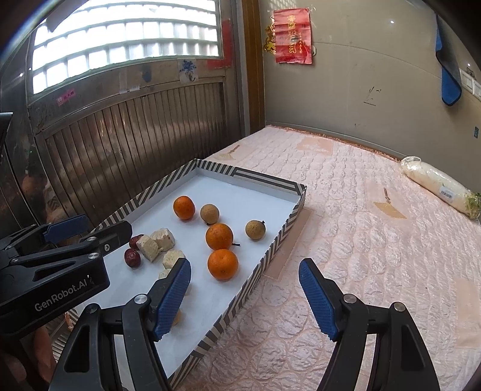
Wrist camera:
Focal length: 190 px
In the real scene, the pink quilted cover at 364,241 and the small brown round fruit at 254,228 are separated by 15.8 centimetres, point to point.
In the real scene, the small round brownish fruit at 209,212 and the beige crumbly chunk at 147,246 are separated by 9.1 centimetres, point to point.
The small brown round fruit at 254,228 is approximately 2.5 centimetres in width.
